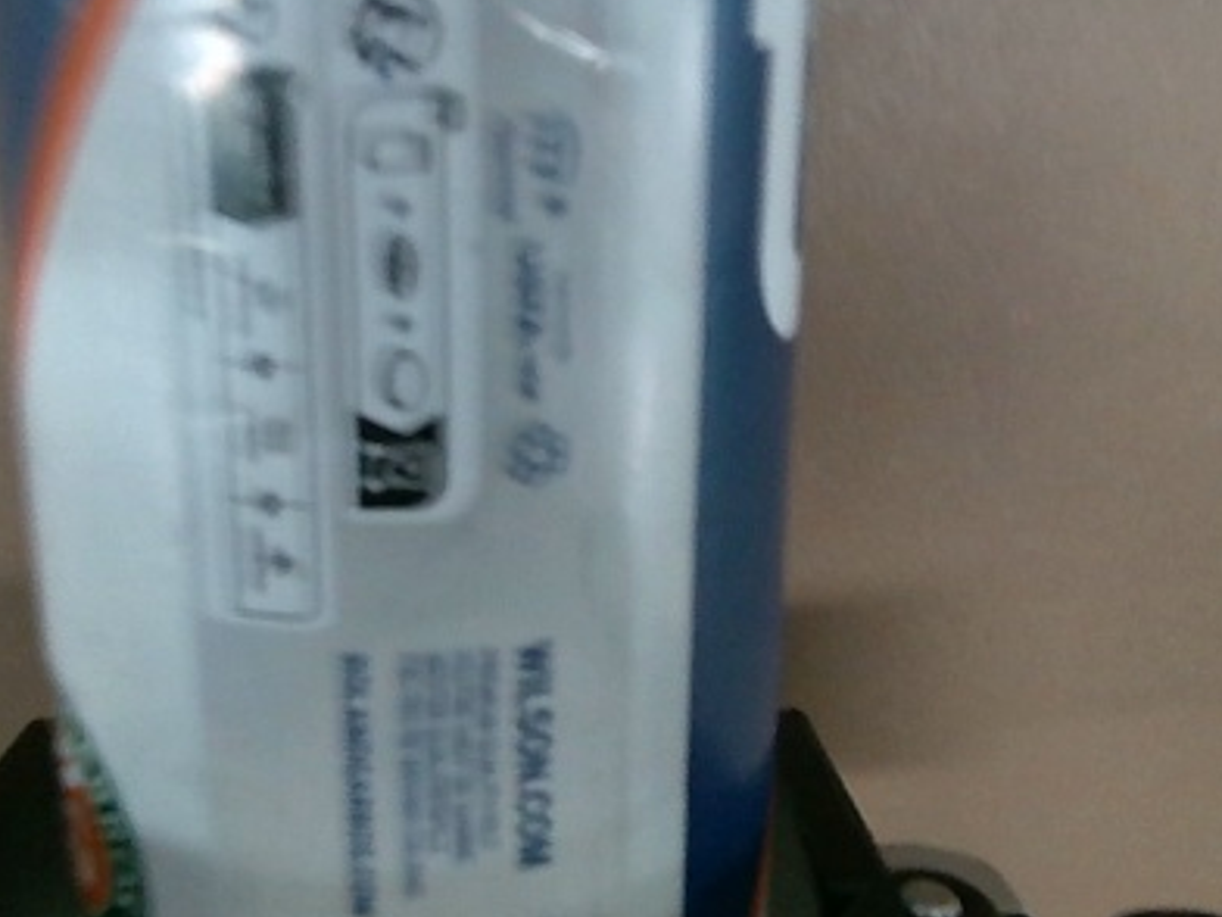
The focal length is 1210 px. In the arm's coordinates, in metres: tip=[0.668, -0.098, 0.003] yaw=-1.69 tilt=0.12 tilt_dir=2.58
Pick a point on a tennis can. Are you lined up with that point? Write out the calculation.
Tennis can: pixel (400, 176)
Where the gripper would land: (423, 729)
Offset right in the picture: about 0.008 m
Offset up in the picture: about 0.086 m
Picture right, in the arm's axes = (cos(yaw), sin(yaw)) = (cos(-1.69), sin(-1.69)) = (-0.119, -0.993)
Picture up, in the arm's axes = (-sin(yaw), cos(yaw)) = (0.993, -0.119)
Move = offset right * picture right + offset up * picture up = 0.008 * (-0.119, -0.993) + 0.086 * (0.993, -0.119) = (0.084, -0.018) m
Goal = tip + move = (0.668, -0.098) + (0.084, -0.018) = (0.752, -0.116) m
Distance to move = sqrt(0.084^2 + (-0.018)^2) = 0.086 m
Lined up (within 0.02 m)? 0.086 >= 0.02, so no
